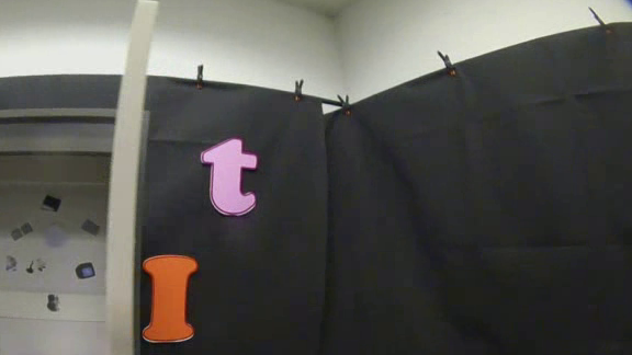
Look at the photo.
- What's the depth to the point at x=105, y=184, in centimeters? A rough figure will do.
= 72
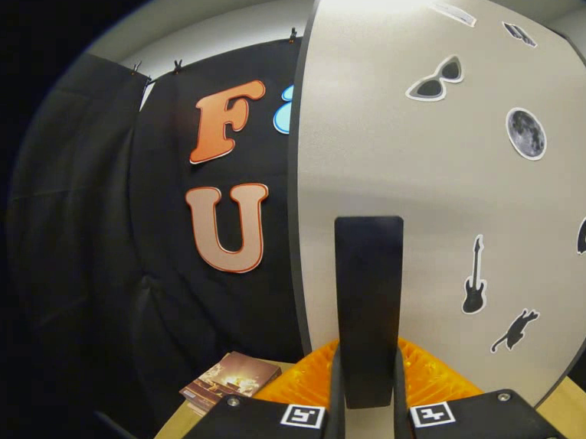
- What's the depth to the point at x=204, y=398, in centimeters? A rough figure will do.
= 21
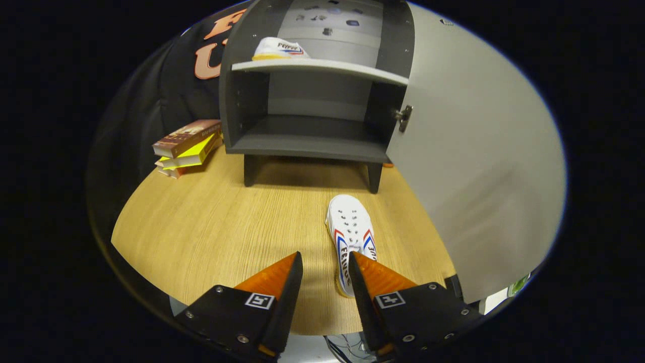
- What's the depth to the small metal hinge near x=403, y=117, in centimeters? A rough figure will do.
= 27
